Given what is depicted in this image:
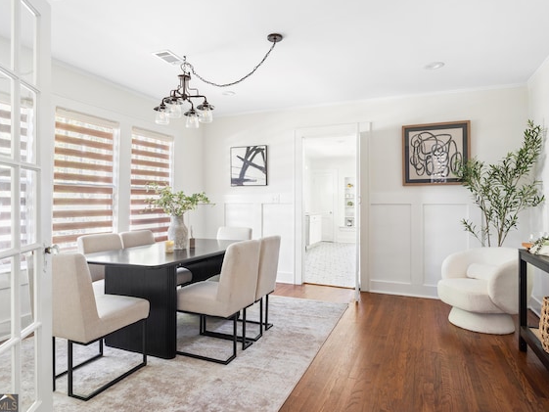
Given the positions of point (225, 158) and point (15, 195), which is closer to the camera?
point (15, 195)

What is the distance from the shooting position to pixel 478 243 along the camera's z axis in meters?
4.08

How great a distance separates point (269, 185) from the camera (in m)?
5.12

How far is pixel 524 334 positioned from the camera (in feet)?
8.47

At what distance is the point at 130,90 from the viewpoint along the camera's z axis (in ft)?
13.7

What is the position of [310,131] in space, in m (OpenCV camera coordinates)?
(0.51, -1.05, 4.81)

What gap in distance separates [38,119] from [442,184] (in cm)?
410

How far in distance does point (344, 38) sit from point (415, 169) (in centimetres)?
207

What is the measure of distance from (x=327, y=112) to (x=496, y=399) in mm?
3705

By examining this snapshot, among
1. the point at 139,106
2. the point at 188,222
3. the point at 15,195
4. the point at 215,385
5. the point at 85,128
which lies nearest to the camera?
the point at 15,195

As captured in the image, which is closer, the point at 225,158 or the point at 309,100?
the point at 309,100

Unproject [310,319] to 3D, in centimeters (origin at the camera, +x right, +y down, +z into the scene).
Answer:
(36, 112, 338)

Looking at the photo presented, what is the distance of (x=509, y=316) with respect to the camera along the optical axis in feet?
10.4

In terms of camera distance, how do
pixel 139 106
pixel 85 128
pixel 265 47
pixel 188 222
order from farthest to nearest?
pixel 188 222 → pixel 139 106 → pixel 85 128 → pixel 265 47

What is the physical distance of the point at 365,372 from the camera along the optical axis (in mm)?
2338

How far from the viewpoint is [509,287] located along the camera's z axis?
2.81 metres

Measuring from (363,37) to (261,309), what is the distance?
2476mm

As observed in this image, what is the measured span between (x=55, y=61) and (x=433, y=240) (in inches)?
180

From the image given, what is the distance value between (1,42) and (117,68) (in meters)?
2.48

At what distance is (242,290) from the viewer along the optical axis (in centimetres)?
256

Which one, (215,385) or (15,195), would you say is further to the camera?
(215,385)

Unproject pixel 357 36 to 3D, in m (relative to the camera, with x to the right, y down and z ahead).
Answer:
(0.69, -1.40, 2.83)

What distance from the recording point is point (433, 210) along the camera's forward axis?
4.26 m
